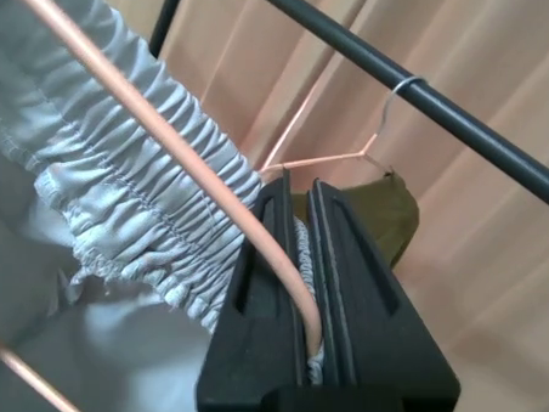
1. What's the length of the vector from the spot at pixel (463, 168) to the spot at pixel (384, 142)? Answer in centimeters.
10.6
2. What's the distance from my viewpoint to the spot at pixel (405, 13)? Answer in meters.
0.477
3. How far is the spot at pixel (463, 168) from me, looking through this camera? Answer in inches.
19.6
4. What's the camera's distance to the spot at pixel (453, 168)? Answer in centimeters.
50.5
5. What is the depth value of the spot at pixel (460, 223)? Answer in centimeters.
51.9
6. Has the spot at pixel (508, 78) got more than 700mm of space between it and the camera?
no
